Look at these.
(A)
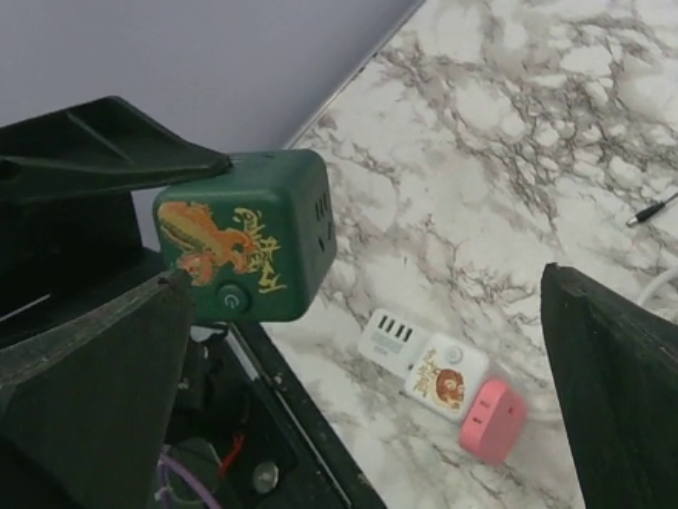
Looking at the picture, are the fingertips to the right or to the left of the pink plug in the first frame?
Left.
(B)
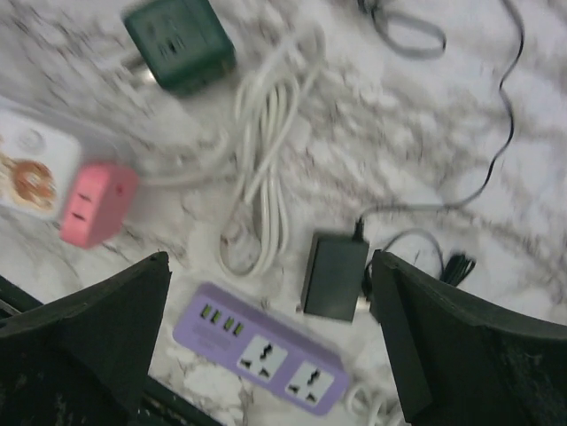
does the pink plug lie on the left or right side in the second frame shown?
Left.
